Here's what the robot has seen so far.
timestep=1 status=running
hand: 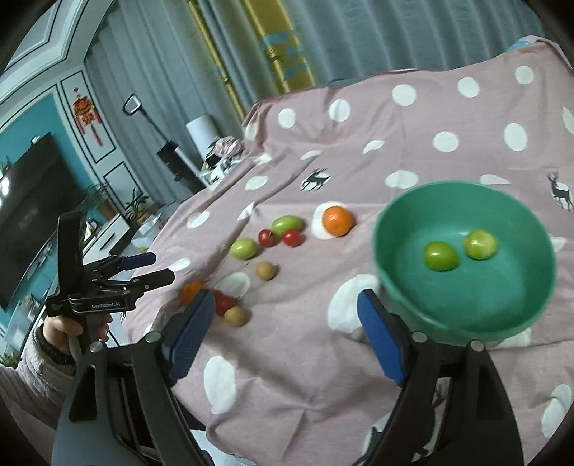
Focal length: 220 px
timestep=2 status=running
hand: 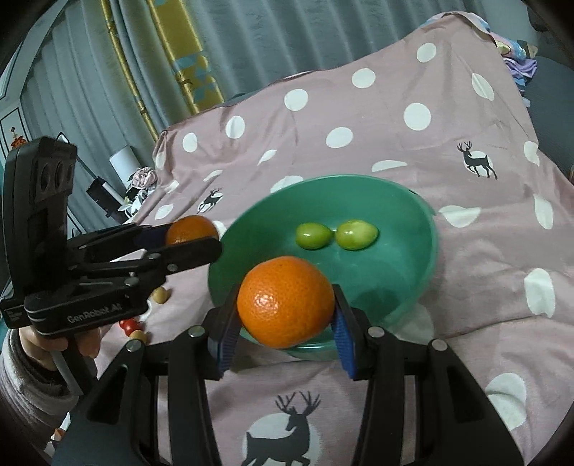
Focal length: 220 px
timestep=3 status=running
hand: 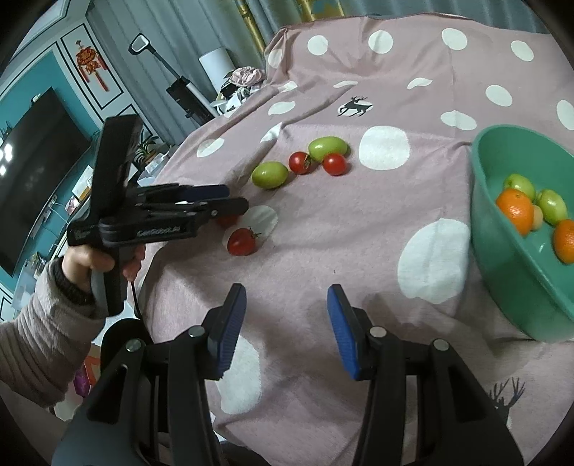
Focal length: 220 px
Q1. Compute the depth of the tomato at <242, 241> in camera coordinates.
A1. The image puts the tomato at <242, 241> at a depth of 21.6 cm.

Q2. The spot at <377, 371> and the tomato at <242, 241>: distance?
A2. A straight line from the spot at <377, 371> to the tomato at <242, 241> would be 17.9 cm long.

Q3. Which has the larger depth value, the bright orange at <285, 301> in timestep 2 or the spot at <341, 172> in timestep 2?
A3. In terms of distance to the camera, between the bright orange at <285, 301> in timestep 2 and the spot at <341, 172> in timestep 2 the larger belongs to the spot at <341, 172> in timestep 2.

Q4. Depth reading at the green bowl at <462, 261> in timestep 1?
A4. The green bowl at <462, 261> in timestep 1 sits 20.9 cm from the camera.

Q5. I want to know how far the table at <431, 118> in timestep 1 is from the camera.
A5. The z-distance from the camera to the table at <431, 118> in timestep 1 is 42.4 cm.

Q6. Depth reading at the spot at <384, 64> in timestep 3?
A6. The image puts the spot at <384, 64> in timestep 3 at a depth of 39.9 cm.

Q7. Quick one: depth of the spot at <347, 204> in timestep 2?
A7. The depth of the spot at <347, 204> in timestep 2 is 26.2 cm.

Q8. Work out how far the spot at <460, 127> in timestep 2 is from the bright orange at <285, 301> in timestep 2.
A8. The distance separating the spot at <460, 127> in timestep 2 and the bright orange at <285, 301> in timestep 2 is roughly 50.2 cm.

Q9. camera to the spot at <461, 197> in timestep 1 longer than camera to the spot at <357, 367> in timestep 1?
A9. Yes.

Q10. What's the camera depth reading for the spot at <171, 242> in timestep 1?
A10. The spot at <171, 242> in timestep 1 is at a depth of 52.2 cm.

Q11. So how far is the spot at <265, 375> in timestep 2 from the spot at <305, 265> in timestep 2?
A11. The direct distance between the spot at <265, 375> in timestep 2 and the spot at <305, 265> in timestep 2 works out to 12.0 cm.

